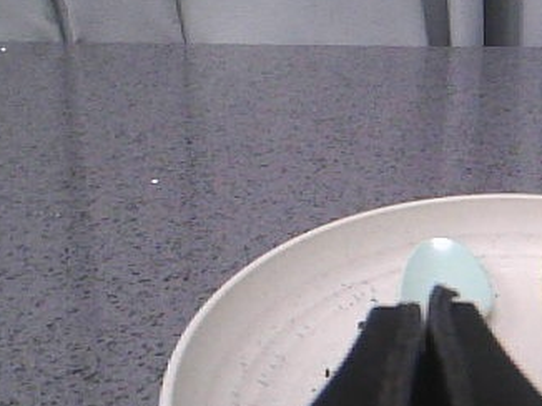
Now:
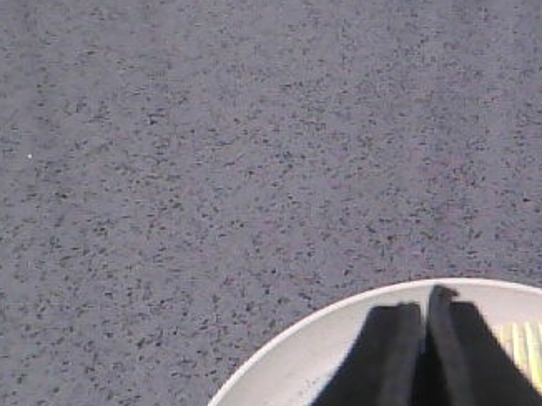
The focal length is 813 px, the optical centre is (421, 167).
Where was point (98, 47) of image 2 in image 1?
[141, 102]
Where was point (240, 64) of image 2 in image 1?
[275, 108]
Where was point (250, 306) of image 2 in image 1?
hidden
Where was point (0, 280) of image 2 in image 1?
[27, 239]
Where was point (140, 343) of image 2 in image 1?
[166, 278]
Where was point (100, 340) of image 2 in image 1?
[125, 277]
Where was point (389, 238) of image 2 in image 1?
hidden
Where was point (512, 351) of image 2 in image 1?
out of view
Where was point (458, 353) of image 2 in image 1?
on the gripper
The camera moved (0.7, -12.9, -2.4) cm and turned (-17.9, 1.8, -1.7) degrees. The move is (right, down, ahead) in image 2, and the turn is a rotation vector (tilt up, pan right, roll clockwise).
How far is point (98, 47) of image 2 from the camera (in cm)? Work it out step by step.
Same point in image 1: (141, 102)
Lens distortion: small
Without the rotation = (141, 102) rotated by (17.9, -1.8, 1.7) degrees = (94, -182)
Disparity in y = -182 - 47 = -229 px
Pixels from centre = -182 - 167 = -349 px
Depth = (focal length * move down - pixels from centre * move ahead) / disparity = (813 * (-12.9) - (-349) * (-2.4)) / (-229) = (-10487.7 - 837.6) / (-229) = -11325.3 / (-229) = 49.5 cm
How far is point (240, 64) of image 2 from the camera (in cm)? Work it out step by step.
Same point in image 1: (275, 108)
Lens distortion: small
Without the rotation = (275, 108) rotated by (17.9, -1.8, 1.7) degrees = (242, -169)
Disparity in y = -169 - 64 = -233 px
Pixels from centre = -169 - 167 = -336 px
Depth = (focal length * move down - pixels from centre * move ahead) / disparity = (813 * (-12.9) - (-336) * (-2.4)) / (-233) = (-10487.7 - 806.4) / (-233) = -11294.1 / (-233) = 48.5 cm
